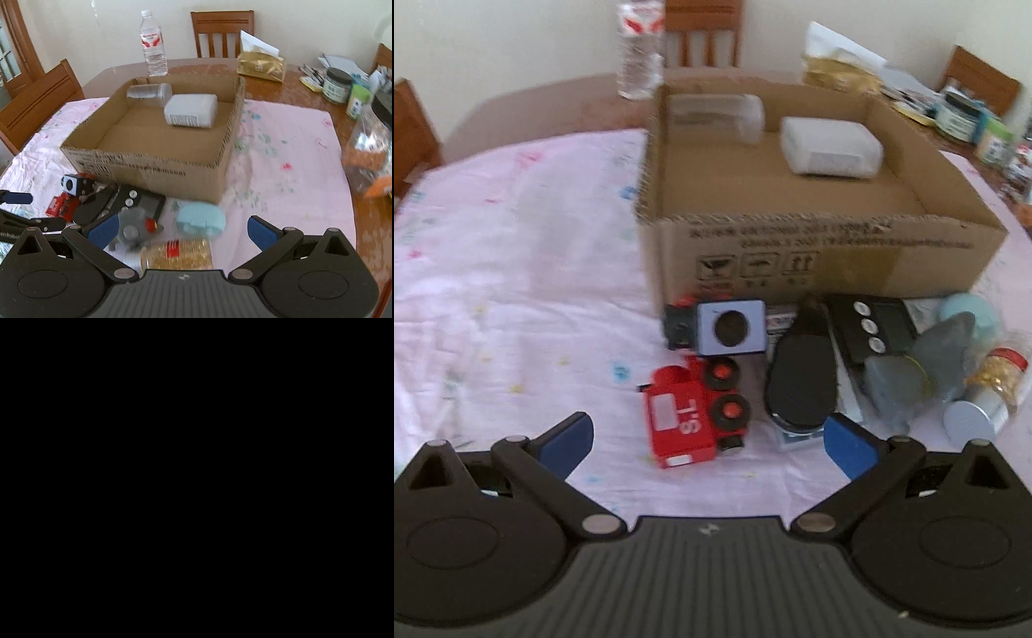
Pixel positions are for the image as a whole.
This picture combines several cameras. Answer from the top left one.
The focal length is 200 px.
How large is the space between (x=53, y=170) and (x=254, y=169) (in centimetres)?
38.5

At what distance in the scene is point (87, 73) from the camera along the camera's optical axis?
4.994 ft

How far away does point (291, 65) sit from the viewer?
57.9 centimetres

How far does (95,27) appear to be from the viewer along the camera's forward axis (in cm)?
118.4

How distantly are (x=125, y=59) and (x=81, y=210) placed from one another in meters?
1.480

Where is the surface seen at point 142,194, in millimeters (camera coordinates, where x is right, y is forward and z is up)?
(-74, 269, -49)

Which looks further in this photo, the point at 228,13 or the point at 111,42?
the point at 111,42

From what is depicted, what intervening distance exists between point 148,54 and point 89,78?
1.410 meters

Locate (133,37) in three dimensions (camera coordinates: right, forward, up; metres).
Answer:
(-0.445, 1.227, 0.913)

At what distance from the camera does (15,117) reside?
1.499 feet

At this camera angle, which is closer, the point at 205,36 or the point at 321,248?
the point at 321,248

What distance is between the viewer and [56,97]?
1.983 ft

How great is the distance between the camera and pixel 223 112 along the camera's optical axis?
0.384 m

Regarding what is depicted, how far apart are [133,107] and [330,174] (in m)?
0.421

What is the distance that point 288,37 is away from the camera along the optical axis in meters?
1.004

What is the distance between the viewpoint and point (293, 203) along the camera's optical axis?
0.245 metres
